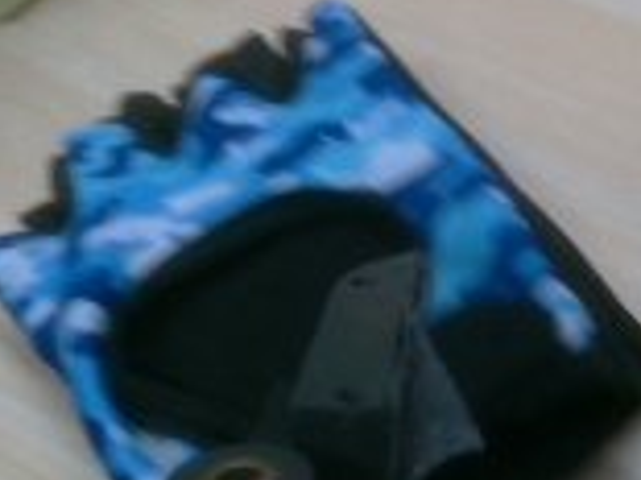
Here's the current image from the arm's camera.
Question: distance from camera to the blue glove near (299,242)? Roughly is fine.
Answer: About 15 cm.

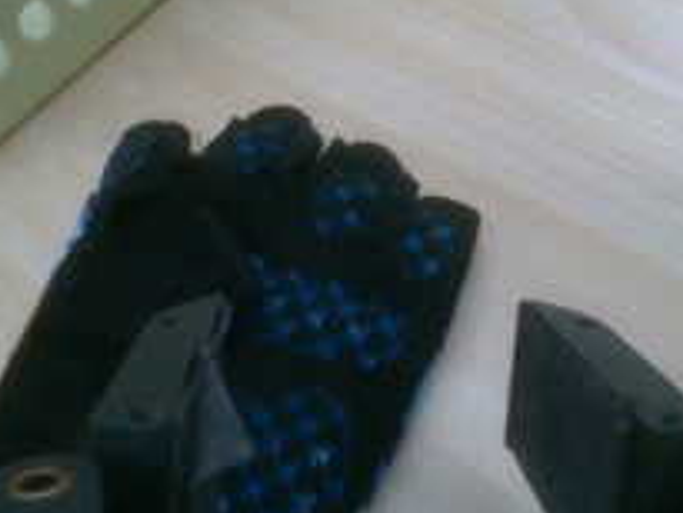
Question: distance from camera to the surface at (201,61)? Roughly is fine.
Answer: About 20 cm.

